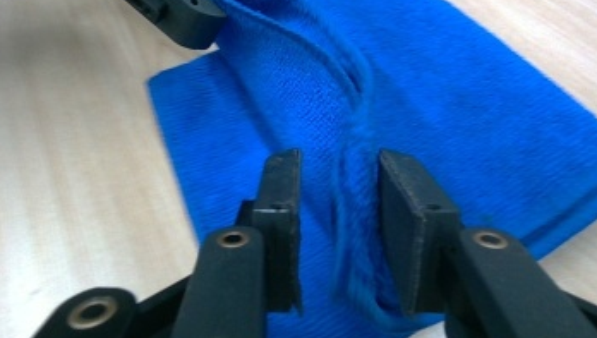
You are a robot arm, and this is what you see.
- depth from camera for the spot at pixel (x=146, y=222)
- 15.7 cm
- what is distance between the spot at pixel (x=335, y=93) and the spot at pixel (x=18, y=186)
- 15.4 cm
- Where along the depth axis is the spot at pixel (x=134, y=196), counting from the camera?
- 16.4 cm
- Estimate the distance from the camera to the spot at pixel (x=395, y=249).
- 8.5 cm
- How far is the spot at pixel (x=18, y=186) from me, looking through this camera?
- 17.5 cm
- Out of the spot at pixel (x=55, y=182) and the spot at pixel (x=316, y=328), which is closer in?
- the spot at pixel (x=316, y=328)
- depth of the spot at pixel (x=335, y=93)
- 12.7 cm
